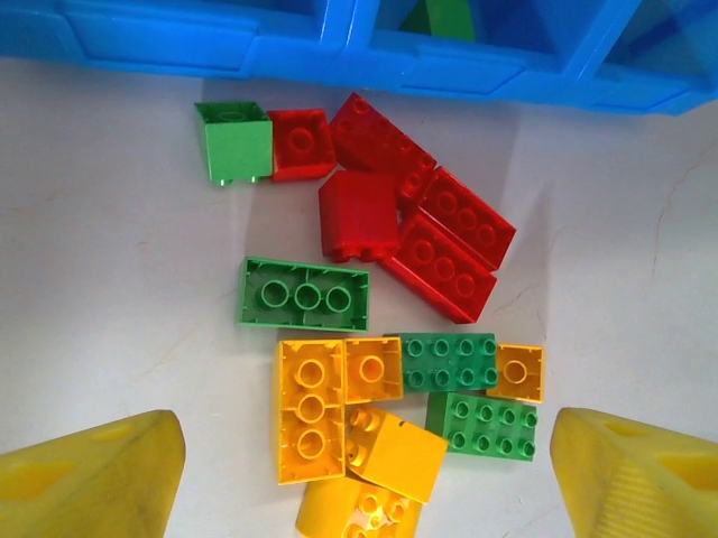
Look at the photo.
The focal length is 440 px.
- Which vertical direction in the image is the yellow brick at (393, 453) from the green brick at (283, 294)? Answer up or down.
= down
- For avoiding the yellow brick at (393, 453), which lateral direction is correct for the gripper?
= left
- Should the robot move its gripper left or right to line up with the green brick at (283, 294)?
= left
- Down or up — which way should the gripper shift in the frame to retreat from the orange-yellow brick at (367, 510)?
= up
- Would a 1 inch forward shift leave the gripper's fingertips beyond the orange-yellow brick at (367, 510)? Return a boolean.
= False
